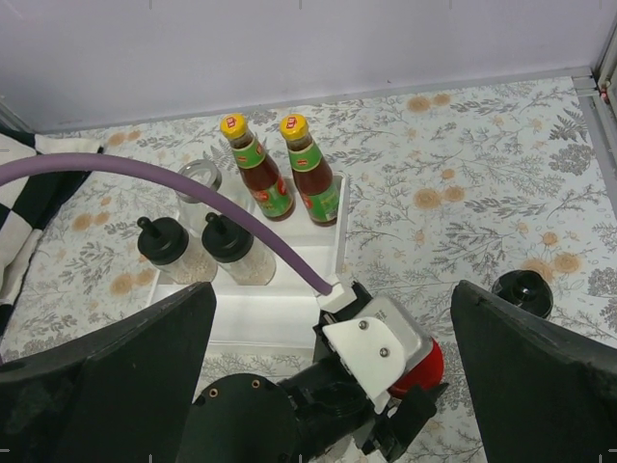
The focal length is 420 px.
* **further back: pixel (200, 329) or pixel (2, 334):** pixel (2, 334)
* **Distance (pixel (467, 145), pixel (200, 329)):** 608 mm
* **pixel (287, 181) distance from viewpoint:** 667 mm
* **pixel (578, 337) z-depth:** 88 mm
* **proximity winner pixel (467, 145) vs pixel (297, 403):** pixel (297, 403)
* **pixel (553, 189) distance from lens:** 567 mm
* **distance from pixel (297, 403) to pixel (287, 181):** 437 mm
